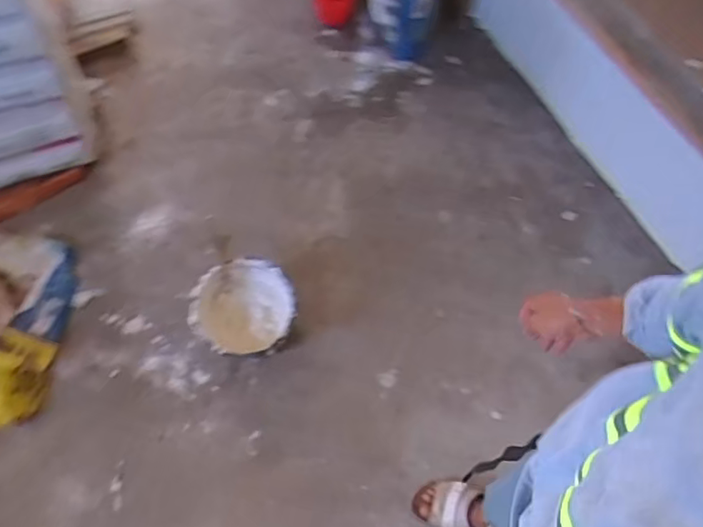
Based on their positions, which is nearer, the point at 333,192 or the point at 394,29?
the point at 333,192

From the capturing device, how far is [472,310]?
1581mm

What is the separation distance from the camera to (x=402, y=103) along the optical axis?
6.351 ft

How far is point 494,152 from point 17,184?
1454 millimetres

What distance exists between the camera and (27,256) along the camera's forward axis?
5.408 feet

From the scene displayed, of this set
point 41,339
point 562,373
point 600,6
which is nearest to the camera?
point 600,6

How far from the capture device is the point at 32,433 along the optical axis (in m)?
1.441

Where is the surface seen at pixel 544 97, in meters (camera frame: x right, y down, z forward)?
(0.649, -0.557, 1.871)

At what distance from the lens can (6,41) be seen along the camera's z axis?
1389 mm

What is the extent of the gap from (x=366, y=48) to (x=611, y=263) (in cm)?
112.7

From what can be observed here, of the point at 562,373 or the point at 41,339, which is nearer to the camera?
the point at 562,373

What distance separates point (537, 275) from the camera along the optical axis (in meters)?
1.625

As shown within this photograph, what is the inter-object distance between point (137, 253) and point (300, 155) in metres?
0.580

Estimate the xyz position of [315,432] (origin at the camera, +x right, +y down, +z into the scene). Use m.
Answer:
(-0.090, 0.428, 1.443)

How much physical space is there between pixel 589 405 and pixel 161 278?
1.389 metres

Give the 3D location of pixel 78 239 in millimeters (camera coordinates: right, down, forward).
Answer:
(-779, -69, 1667)

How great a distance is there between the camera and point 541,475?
561 millimetres

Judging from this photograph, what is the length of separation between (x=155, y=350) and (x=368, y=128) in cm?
95.9

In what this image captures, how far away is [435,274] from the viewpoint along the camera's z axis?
1640 millimetres

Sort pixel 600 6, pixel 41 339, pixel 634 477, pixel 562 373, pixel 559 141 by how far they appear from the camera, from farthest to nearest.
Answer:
pixel 559 141 → pixel 41 339 → pixel 562 373 → pixel 600 6 → pixel 634 477

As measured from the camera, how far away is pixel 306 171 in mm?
1792

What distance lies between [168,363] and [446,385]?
751 millimetres

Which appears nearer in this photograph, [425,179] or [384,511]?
[384,511]
